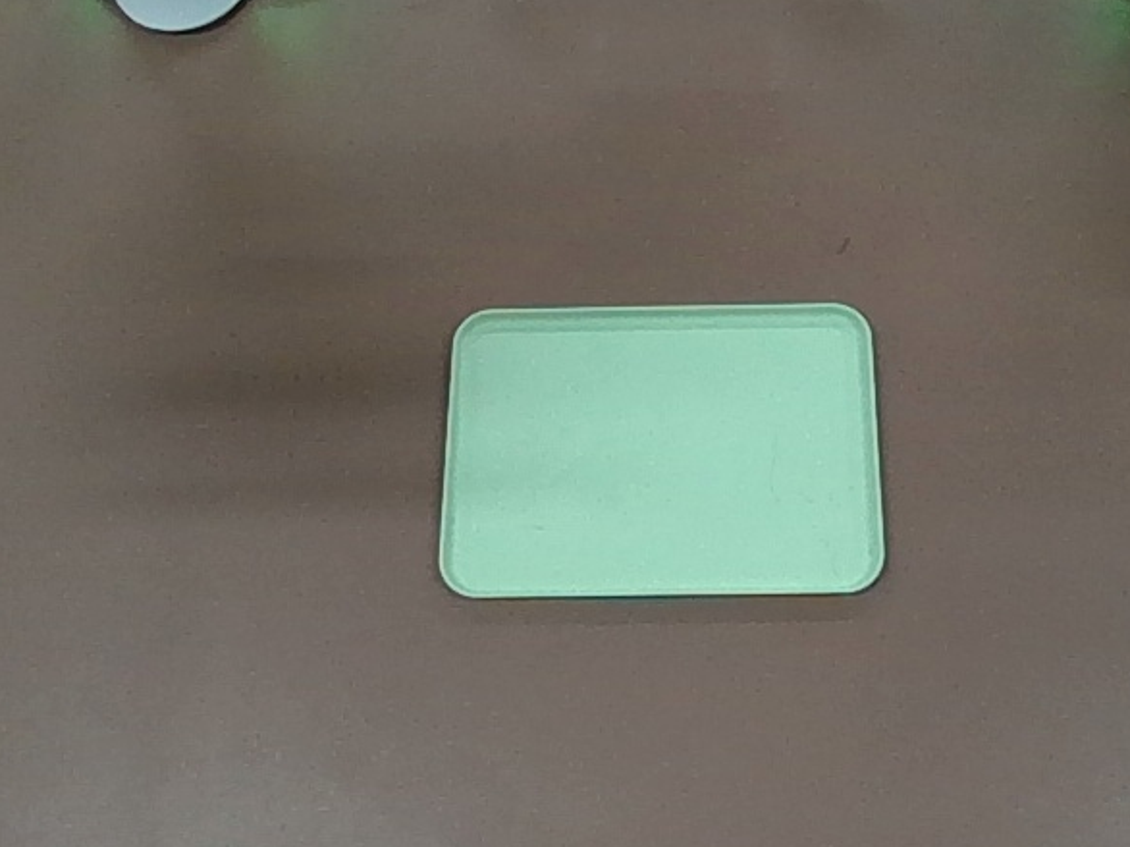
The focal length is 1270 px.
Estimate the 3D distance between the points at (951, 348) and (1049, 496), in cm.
16.0
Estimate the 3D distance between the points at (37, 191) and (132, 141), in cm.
10.1
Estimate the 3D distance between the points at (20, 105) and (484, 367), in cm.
56.0
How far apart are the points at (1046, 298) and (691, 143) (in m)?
0.371
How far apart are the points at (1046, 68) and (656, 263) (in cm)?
44.2
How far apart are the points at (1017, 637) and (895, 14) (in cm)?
64.1
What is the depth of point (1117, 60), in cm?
127.7
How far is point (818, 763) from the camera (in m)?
1.038
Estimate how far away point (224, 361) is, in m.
1.178
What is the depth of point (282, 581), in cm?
110.1
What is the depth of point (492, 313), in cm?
117.9
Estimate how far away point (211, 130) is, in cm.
126.9
